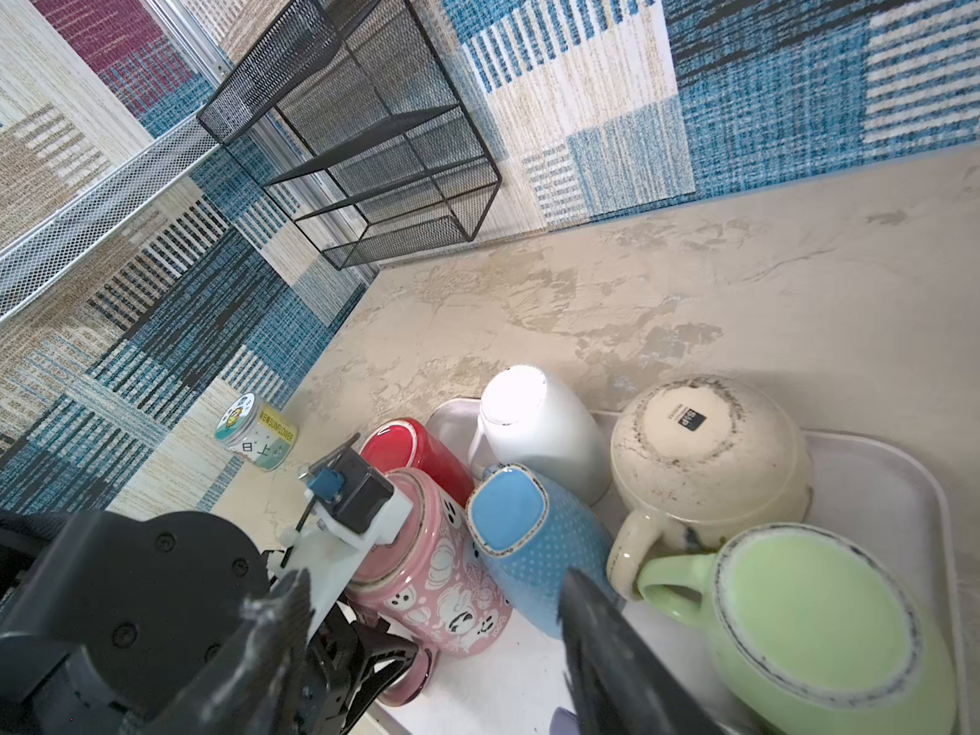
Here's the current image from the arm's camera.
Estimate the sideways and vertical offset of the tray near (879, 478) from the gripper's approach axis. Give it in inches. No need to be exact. It's 10 inches to the right and 3 inches down.
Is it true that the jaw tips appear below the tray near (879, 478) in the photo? Yes.
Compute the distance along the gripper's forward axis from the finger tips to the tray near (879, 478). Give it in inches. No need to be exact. Estimated 5 inches.
